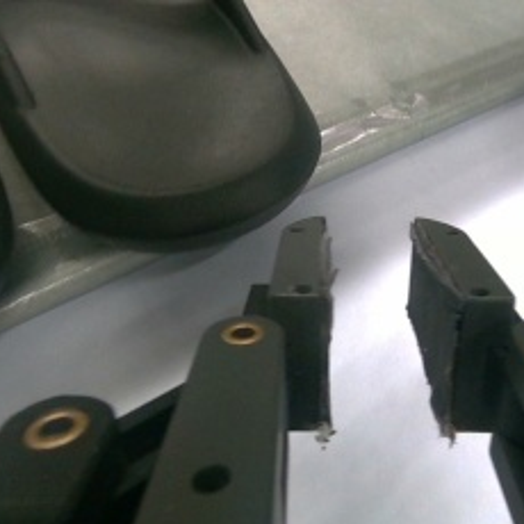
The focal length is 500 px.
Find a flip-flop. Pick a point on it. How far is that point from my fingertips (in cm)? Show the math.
Where the fingertips would meet: at (382, 301), depth ≈ 11.2 cm
Flip-flop: at (153, 115), depth ≈ 14.7 cm
Forward = object depth - fingertip depth = 14.7 - 11.2 = 3.5 cm
Right of the fingertips ≈ -6.5 cm
Down from the fingertips ≈ -5.4 cm
Straight-line distance = √(forward² + right² + down²) = √(3.5² + (-6.5)² + (-5.4)²) = 9.1 cm
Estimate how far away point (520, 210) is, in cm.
18.4
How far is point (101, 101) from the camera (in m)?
0.149
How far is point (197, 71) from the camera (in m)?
0.161
